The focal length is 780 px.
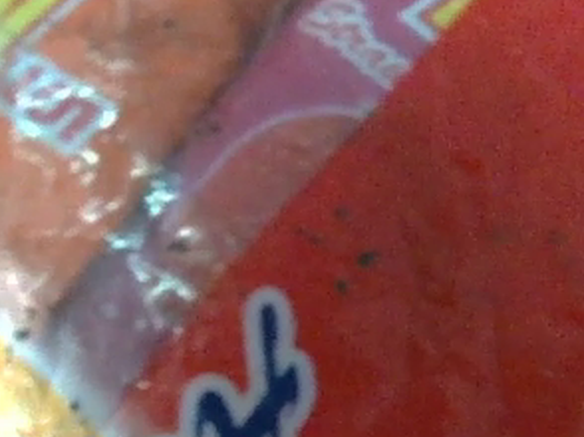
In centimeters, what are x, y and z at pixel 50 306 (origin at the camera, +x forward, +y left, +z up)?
(5.9, 1.9, -0.7)

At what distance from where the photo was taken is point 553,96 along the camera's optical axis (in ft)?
0.216

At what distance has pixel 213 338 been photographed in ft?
0.187

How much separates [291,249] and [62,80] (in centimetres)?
2.4

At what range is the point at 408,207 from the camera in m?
0.061

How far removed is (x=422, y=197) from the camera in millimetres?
62

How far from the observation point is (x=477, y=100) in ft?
0.214

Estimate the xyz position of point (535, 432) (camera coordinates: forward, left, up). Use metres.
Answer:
(0.056, -0.018, -0.016)

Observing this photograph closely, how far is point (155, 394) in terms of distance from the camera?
5.6 centimetres

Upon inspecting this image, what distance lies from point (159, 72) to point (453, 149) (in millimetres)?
25

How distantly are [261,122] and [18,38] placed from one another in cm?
2.2

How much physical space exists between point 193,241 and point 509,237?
25mm

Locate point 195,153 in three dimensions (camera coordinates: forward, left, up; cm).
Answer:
(6.2, 0.8, 0.5)

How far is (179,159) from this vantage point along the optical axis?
0.062 metres

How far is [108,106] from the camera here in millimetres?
64

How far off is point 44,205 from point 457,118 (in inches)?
1.33

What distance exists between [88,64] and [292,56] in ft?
0.055

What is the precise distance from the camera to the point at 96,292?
0.059 m
